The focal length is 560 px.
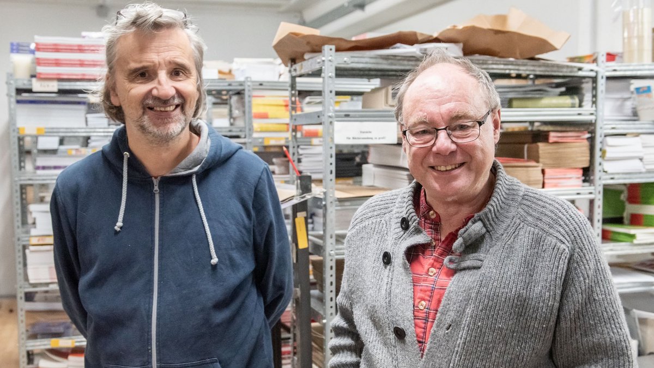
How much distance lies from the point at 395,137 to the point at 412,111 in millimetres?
1173

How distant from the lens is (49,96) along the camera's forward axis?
4.19 metres

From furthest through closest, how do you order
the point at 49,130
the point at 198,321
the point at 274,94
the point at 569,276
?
the point at 274,94, the point at 49,130, the point at 198,321, the point at 569,276

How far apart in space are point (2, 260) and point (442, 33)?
6447 mm

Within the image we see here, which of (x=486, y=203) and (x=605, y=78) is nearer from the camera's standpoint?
(x=486, y=203)

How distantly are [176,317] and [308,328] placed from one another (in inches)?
35.2

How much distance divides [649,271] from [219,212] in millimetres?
2493

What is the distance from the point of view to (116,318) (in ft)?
4.91

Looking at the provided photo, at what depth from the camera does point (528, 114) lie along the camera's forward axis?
264cm

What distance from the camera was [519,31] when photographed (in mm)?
2441

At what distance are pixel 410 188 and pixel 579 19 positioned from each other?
10.5 ft

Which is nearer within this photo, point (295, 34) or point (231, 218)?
point (231, 218)

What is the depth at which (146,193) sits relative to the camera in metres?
1.56

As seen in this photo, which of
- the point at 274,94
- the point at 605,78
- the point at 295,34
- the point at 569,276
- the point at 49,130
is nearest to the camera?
the point at 569,276

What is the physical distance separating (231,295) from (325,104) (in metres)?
1.01

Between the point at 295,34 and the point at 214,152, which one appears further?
the point at 295,34

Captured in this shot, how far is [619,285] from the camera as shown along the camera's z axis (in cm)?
276

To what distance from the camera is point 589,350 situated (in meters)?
1.10

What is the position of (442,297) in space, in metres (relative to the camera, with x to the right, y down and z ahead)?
(0.25, 0.25, 1.23)

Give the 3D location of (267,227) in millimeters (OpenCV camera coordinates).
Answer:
(-180, 131, 1677)

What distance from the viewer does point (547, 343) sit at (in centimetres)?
114

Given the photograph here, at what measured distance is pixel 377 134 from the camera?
239cm

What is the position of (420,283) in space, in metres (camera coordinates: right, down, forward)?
(0.21, 0.23, 1.27)
